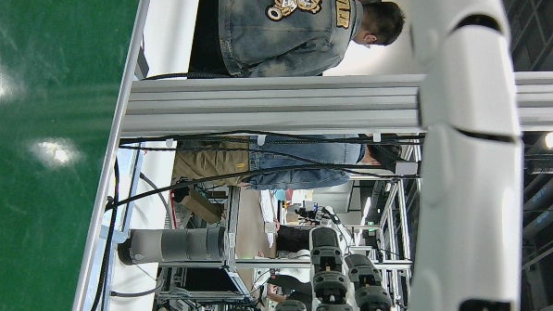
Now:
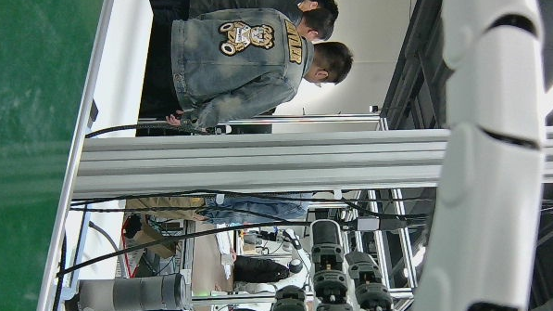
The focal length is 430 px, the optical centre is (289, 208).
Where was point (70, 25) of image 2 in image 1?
out of view
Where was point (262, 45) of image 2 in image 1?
[309, 9]
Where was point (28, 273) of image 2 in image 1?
[85, 175]
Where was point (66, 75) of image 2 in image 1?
[118, 3]
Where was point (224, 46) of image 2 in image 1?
[270, 11]
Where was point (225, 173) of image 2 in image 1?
[266, 113]
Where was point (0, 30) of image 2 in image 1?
out of view
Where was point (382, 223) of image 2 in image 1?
[420, 167]
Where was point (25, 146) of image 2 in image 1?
[83, 59]
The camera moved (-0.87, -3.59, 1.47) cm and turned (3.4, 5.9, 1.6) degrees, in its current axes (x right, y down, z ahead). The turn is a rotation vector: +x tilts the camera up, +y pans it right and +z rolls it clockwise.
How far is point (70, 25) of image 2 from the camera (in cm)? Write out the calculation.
In image 1: out of view, so can't triangulate
Estimated depth ≈ 29.3 cm
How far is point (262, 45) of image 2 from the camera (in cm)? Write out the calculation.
In image 1: (309, 9)
Lens distortion: small
Without the rotation = (309, 9) rotated by (-3.4, -5.9, -1.6) degrees = (260, 39)
Parallax in y = 39 - 45 = -6 px, too small to triangulate
Estimated depth ≈ 184.5 cm
